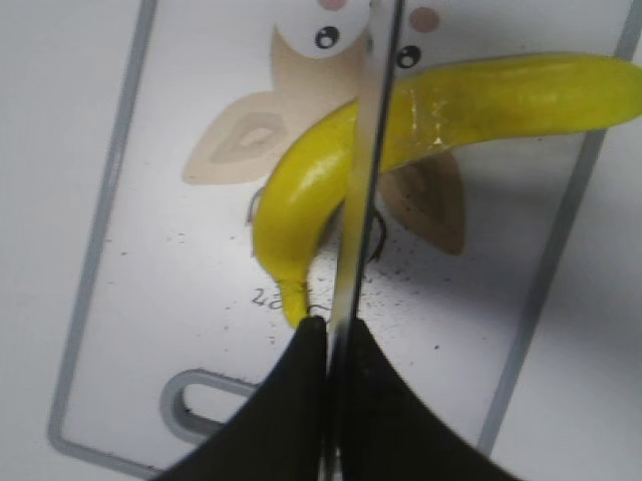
Query: Which is further off, the point at (305, 149) or the point at (610, 345)?
Result: the point at (610, 345)
Query: how much behind the point at (288, 397) is the point at (121, 254)
Result: roughly 0.167 meters
Query: What depth does the camera see the point at (434, 80) at?
Result: roughly 0.191 meters
Query: At what distance from the camera does the point at (171, 48) appear?
Result: roughly 0.233 meters
